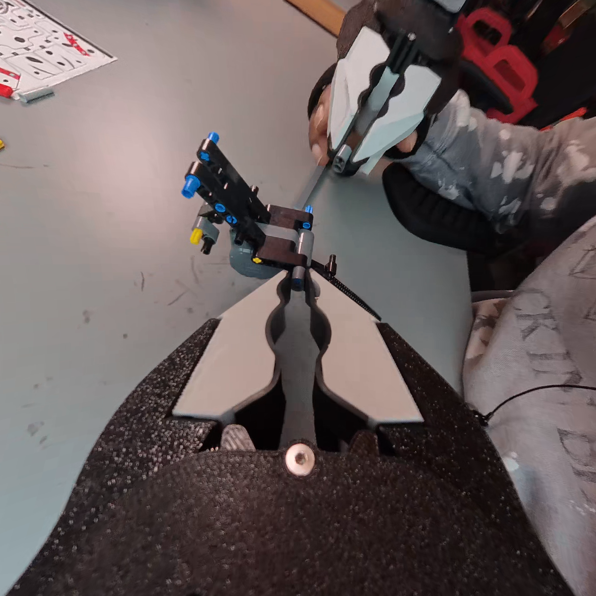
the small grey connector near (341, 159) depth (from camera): 5.9 in
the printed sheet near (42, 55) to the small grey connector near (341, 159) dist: 10.8 in
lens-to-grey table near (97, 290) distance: 6.0 in
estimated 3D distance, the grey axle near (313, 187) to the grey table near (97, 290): 8.2 in
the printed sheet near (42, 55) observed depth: 8.2 in
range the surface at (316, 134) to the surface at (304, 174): 3.3 in
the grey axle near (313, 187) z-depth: 10.3 in
